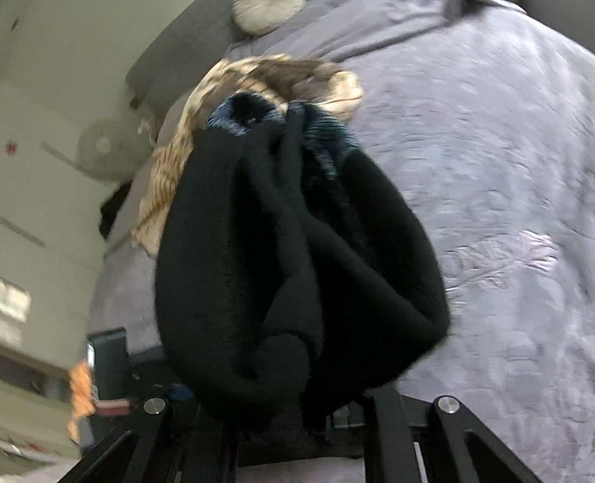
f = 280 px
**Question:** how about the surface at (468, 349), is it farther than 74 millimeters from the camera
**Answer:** Yes.

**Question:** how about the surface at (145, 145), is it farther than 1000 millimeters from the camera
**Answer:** Yes.

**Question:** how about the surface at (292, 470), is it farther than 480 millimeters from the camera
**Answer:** No.

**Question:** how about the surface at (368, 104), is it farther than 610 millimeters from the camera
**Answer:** No.

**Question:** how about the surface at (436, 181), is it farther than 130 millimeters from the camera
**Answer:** Yes.

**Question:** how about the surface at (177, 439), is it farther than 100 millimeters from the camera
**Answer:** No.

